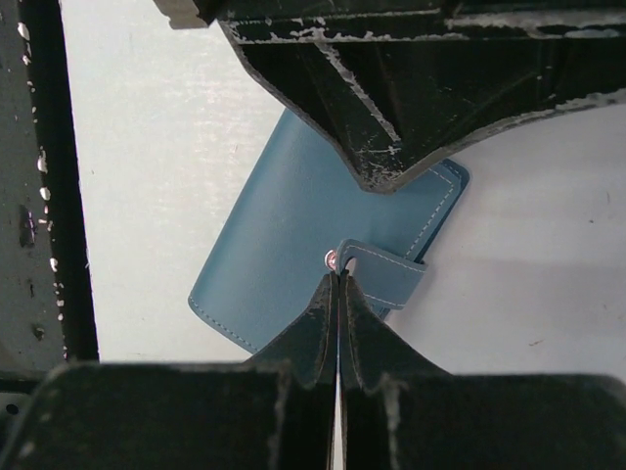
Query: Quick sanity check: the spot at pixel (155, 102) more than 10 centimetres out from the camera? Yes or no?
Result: Yes.
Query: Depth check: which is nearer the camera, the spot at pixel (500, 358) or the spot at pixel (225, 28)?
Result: The spot at pixel (225, 28).
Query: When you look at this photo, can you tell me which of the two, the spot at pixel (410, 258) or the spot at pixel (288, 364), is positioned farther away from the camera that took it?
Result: The spot at pixel (410, 258).
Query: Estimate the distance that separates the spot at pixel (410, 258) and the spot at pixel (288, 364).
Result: 9.9 centimetres.
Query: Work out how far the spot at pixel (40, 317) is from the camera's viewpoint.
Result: 21.3 centimetres.
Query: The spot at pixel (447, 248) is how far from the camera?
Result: 17.8 centimetres.
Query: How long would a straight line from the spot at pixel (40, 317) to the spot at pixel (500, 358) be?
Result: 22.1 centimetres.
